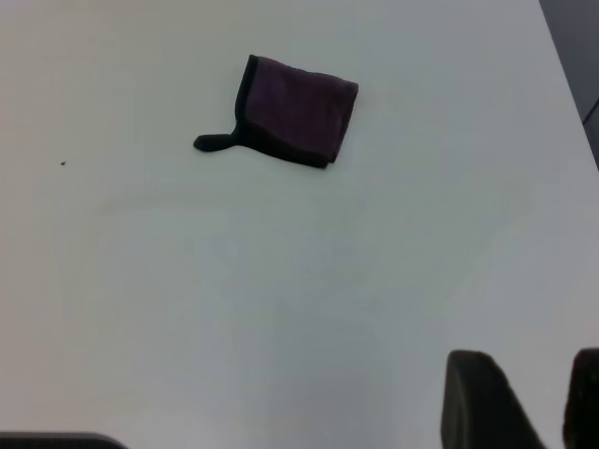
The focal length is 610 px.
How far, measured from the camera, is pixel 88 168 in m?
0.577

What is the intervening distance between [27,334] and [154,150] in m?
0.205

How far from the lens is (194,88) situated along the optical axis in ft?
2.092

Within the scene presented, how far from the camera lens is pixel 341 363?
50.2cm

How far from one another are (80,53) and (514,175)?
46.2 cm

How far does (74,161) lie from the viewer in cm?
57.9

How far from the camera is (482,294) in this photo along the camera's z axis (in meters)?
0.544

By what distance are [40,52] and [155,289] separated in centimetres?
30.5

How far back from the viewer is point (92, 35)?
0.663 meters

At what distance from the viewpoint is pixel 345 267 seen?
21.53 inches

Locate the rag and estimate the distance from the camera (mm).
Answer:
(298,110), 608 mm

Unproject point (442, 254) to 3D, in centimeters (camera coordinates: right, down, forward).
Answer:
(12.9, 2.8, 56.2)

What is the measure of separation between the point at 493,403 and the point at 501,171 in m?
0.547

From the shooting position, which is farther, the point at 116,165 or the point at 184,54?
the point at 184,54

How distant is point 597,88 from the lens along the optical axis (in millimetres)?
901

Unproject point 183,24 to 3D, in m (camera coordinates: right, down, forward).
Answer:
(-0.128, -0.221, 0.683)

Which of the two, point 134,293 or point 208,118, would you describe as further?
point 208,118
